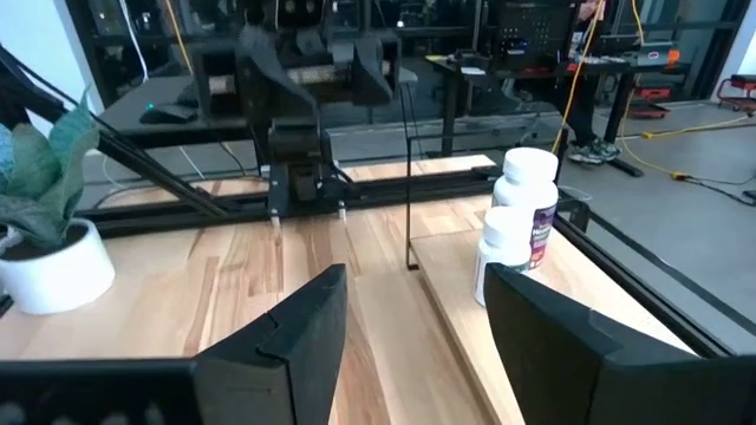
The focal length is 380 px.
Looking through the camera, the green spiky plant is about thirty-eight centimetres away.
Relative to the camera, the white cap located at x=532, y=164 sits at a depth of thirty-eight centimetres.
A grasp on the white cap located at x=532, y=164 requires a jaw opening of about five centimetres.
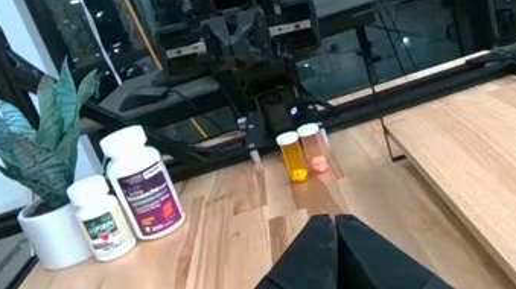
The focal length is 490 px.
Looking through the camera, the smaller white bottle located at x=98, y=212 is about fifty-six centimetres away.
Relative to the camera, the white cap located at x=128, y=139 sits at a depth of fifty-seven centimetres.
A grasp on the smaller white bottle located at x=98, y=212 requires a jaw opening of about five centimetres.
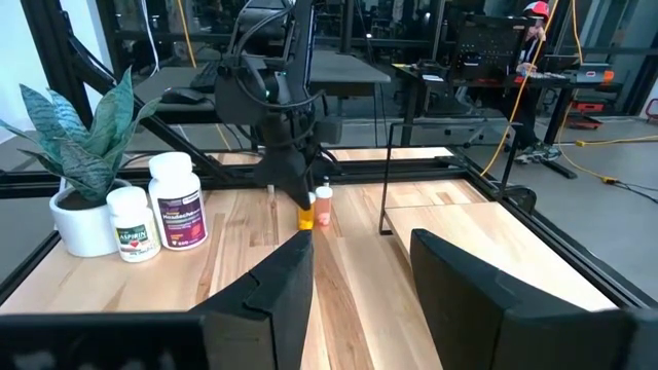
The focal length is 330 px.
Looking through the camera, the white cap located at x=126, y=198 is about forty-two centimetres away.
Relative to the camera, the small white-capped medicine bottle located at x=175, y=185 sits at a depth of forty-three centimetres.
